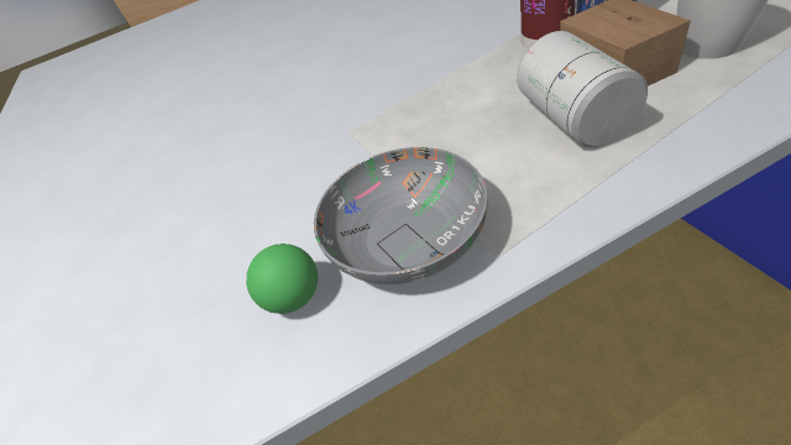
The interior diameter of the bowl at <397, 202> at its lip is 143mm.
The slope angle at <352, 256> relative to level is 33 deg.
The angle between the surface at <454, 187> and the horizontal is 41 deg.
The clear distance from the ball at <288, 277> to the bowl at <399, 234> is 11mm.
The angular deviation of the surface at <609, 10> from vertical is 89 deg.
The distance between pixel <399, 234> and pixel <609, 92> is 217mm.
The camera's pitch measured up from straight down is 45 deg.
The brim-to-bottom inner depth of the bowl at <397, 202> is 39mm.
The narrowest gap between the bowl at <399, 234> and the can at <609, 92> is 99mm.
